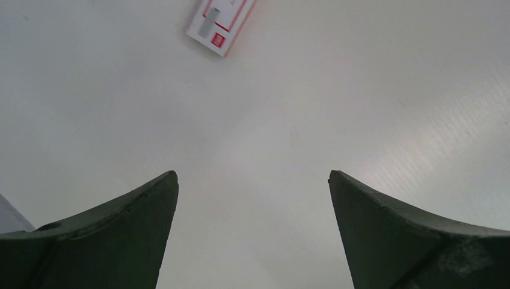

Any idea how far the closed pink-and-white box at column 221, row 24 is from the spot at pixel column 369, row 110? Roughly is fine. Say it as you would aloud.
Fifteen centimetres.
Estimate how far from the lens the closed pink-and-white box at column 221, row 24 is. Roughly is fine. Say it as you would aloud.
Twenty-two centimetres.
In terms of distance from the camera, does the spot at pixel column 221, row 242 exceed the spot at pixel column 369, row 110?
Yes.
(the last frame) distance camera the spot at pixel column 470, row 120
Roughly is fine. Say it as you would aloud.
Twenty-three centimetres.
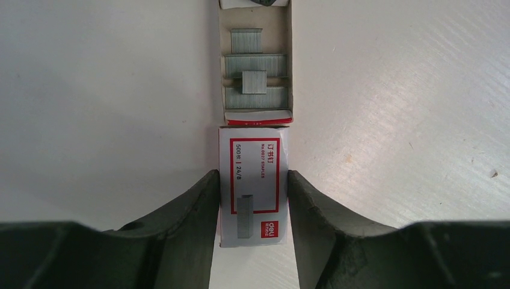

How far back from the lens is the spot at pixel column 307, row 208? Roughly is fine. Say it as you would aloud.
Nine centimetres.
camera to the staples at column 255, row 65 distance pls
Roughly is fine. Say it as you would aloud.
Fourteen centimetres.
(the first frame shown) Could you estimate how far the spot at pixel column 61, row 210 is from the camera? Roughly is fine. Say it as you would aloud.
Twenty-nine centimetres.
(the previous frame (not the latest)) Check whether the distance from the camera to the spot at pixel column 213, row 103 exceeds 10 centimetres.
Yes.
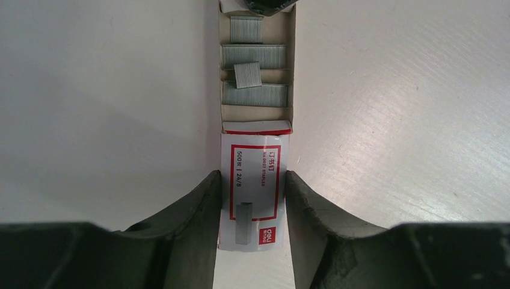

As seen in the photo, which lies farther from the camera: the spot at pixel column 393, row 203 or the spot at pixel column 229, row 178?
The spot at pixel column 393, row 203.
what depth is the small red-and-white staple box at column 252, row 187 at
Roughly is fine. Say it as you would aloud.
Fourteen centimetres.
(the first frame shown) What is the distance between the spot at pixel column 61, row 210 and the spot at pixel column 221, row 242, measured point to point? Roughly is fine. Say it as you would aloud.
Nineteen centimetres.
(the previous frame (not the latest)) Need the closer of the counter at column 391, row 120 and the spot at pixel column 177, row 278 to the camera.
The spot at pixel column 177, row 278.
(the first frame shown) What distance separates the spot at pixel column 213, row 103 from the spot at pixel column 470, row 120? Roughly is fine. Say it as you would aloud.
Twenty-three centimetres.
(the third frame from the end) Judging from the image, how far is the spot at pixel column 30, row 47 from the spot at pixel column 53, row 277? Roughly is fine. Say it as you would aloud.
Twenty-nine centimetres.
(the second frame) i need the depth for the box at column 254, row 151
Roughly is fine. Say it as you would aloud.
Fourteen centimetres.
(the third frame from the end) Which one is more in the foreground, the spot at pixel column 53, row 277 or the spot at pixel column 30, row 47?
The spot at pixel column 53, row 277.
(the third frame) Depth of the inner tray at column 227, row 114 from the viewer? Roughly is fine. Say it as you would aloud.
Fourteen centimetres.
